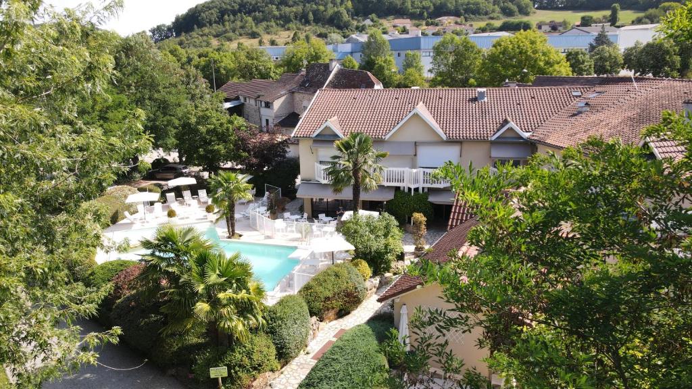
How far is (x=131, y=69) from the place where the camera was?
41.7m

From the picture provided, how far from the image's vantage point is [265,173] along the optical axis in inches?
1457

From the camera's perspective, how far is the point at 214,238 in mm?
28312

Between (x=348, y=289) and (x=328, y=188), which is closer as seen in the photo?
(x=348, y=289)

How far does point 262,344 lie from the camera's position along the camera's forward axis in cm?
1580

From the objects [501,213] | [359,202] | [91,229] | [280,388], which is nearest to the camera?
[501,213]

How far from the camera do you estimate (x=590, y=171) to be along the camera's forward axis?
6.69 metres

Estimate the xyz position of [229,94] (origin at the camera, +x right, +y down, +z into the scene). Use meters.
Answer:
(-16.45, -14.16, 70.19)

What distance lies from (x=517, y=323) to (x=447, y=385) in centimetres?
799

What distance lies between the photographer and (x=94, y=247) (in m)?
13.3

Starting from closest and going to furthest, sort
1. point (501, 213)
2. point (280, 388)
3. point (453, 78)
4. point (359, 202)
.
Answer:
1. point (501, 213)
2. point (280, 388)
3. point (359, 202)
4. point (453, 78)

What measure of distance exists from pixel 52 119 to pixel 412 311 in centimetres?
1124

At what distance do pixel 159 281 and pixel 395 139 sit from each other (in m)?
18.7

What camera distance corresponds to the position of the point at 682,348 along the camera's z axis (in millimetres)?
5797

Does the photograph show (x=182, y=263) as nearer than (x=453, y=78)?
Yes

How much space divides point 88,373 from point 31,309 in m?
7.34

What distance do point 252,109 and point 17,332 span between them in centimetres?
5710

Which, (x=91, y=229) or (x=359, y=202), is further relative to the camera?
(x=359, y=202)

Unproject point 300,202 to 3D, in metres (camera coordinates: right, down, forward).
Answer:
(-3.27, 0.56, 35.62)

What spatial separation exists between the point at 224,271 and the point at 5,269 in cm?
622

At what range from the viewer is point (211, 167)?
38.6 meters

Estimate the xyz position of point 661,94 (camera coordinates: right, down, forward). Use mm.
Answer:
(16042, -5072, 25312)

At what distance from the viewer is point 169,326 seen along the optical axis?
15.1 meters
